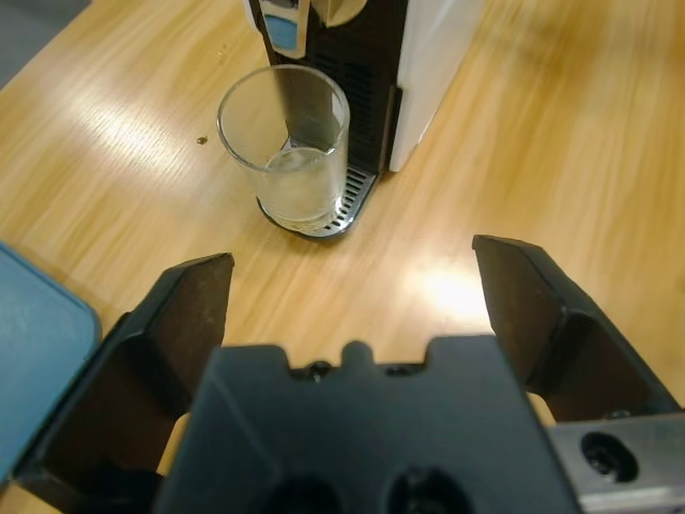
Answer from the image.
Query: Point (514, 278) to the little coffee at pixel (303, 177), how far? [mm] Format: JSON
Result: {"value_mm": 130}
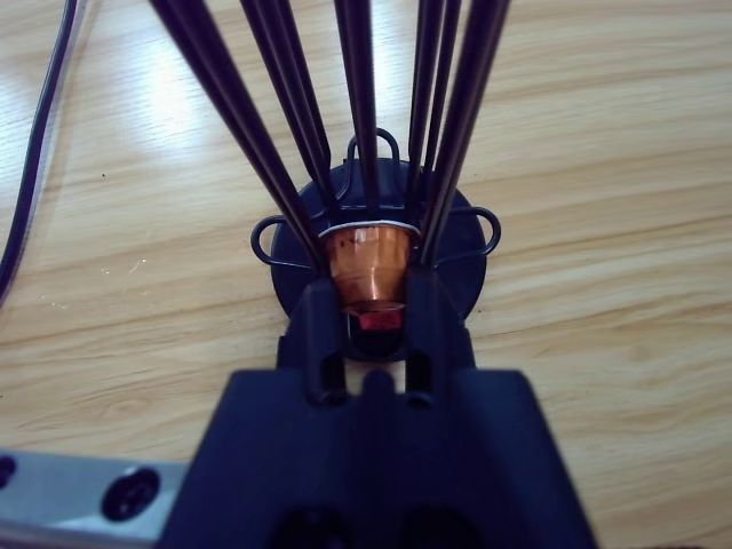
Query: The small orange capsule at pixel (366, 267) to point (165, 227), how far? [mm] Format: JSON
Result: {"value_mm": 142}
